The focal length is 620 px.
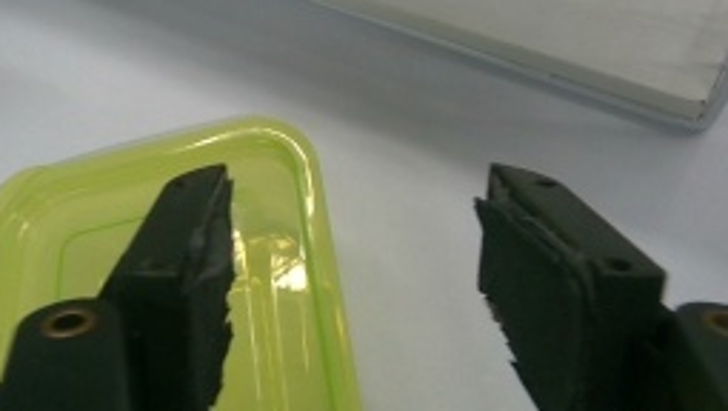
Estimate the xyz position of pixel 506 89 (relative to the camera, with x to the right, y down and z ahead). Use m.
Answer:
(0.055, -0.046, 0.248)

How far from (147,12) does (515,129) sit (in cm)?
19.0

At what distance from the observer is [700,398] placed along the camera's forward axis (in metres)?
0.065

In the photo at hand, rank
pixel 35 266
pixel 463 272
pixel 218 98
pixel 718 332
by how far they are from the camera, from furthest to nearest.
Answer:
pixel 218 98, pixel 463 272, pixel 35 266, pixel 718 332

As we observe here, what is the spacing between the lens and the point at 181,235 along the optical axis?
0.080m

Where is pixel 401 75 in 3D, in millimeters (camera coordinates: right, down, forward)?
(15, -54, 258)

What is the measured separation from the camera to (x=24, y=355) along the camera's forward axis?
2.42 inches

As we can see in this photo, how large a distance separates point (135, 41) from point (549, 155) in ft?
0.652

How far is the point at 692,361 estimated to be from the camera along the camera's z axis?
0.067 meters

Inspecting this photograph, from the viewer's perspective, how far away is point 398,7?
0.258 meters

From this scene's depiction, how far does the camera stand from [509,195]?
96 mm

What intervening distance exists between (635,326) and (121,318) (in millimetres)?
59

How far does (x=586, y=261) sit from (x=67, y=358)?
59 mm

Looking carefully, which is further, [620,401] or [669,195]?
[669,195]

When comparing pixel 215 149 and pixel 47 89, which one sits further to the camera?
pixel 47 89

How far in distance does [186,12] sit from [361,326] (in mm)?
182

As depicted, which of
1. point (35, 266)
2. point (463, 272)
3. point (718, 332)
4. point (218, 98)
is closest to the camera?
point (718, 332)

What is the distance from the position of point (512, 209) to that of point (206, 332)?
0.154 ft

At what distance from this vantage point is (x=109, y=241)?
0.612 feet

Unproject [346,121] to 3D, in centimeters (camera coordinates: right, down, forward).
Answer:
(-0.8, -3.4, 25.2)

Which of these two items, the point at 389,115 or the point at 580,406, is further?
the point at 389,115

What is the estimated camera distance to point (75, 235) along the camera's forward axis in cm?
18.7

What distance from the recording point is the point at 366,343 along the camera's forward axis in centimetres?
20.9
